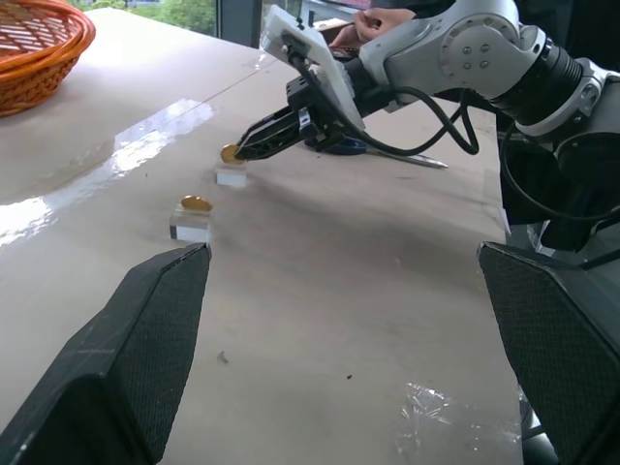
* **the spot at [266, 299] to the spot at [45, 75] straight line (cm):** 33
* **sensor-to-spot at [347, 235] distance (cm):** 32
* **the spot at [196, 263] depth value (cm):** 9
